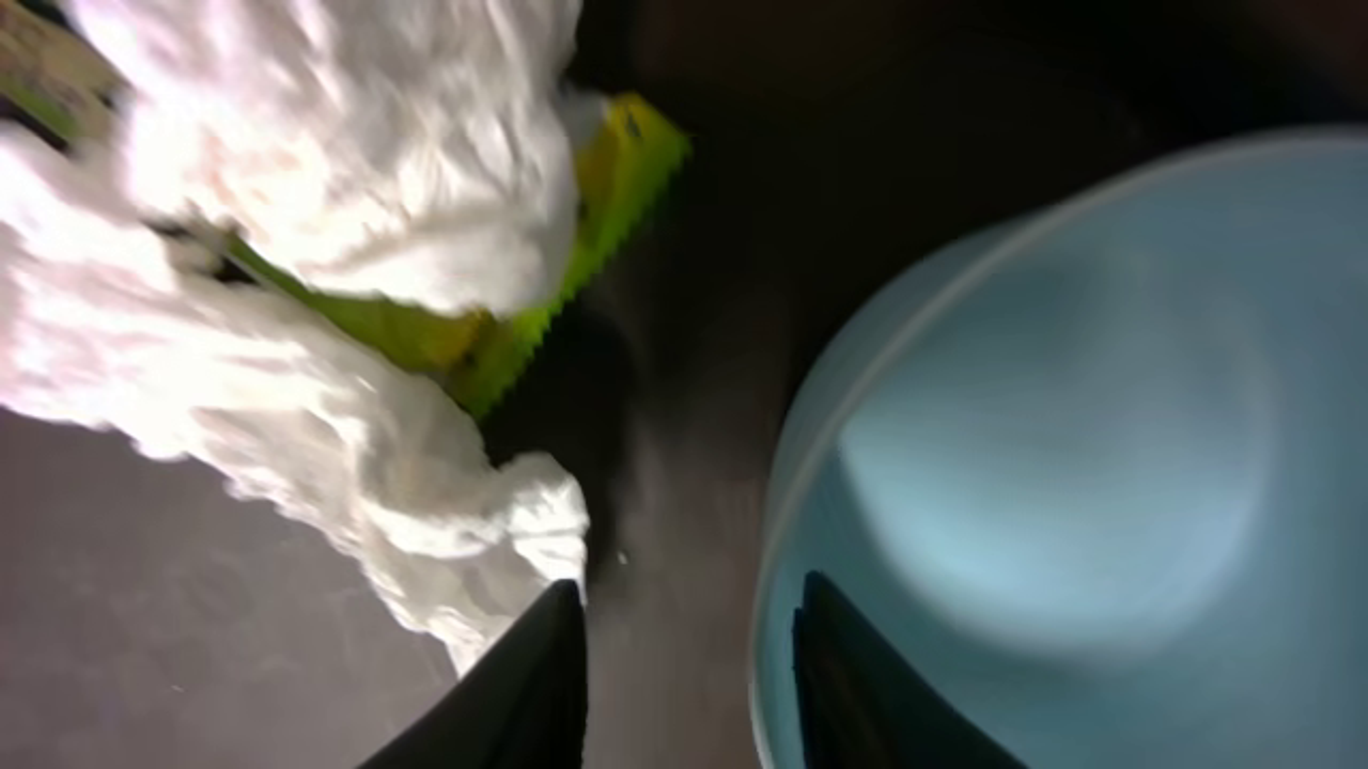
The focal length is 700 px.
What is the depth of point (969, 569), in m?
0.131
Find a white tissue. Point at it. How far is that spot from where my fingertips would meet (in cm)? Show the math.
Where the fingertips would meet: at (676, 635), depth ≈ 9.5 cm
White tissue: at (338, 120), depth ≈ 7.7 cm
Ahead = object depth - fingertip depth = 7.7 - 9.5 = -1.8 cm
Right of the fingertips ≈ -3.8 cm
Down from the fingertips ≈ -6.4 cm
Total distance = √(ahead² + right² + down²) = √((-1.8)² + (-3.8)² + (-6.4)²) = 7.7 cm
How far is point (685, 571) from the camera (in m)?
0.136
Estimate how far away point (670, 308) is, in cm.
12.1
